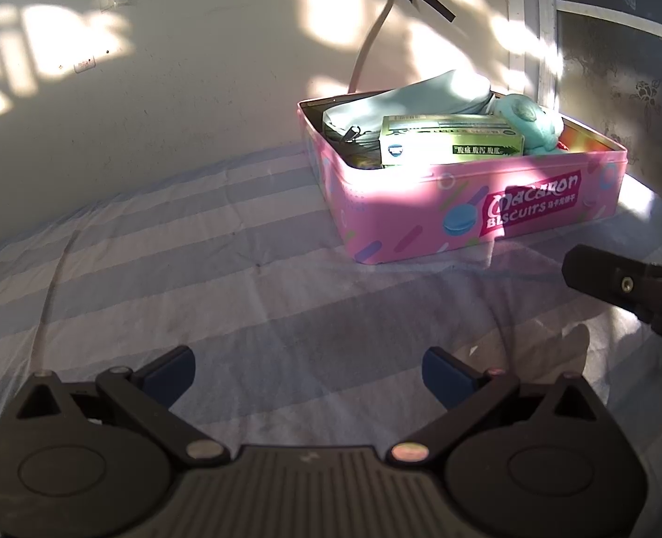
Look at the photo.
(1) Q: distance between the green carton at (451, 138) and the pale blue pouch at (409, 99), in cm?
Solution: roughly 17.1 cm
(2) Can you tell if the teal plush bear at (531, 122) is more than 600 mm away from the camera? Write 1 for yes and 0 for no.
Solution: 0
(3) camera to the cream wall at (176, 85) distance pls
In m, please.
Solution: roughly 0.420 m
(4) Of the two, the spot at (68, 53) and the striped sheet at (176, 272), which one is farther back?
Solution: the spot at (68, 53)
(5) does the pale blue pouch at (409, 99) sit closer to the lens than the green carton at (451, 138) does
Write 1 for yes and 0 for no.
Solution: 0
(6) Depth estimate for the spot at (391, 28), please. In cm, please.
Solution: roughly 46.9 cm
